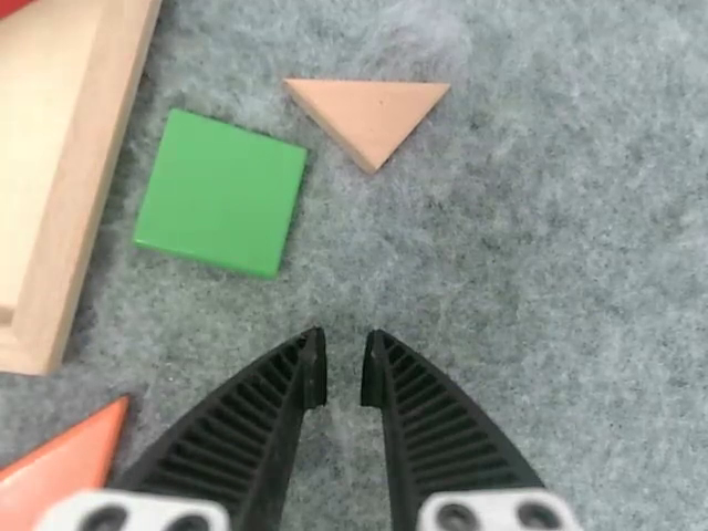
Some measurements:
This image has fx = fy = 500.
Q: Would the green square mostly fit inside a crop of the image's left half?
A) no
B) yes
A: B
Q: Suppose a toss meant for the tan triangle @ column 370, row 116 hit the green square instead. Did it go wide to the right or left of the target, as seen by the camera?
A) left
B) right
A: A
